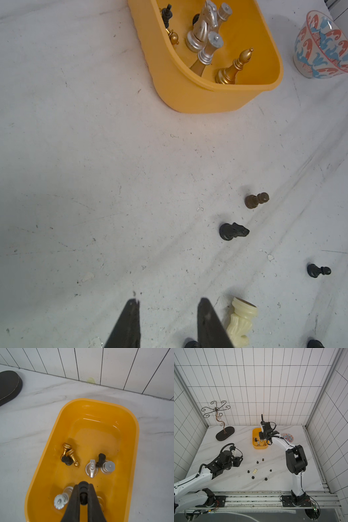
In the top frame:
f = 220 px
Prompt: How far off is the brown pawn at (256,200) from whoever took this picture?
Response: The estimated depth of the brown pawn at (256,200) from the camera is 26.5 cm.

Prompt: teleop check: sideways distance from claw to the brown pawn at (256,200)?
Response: The left/right displacement of the brown pawn at (256,200) relative to the tool tip is 10.9 cm to the right.

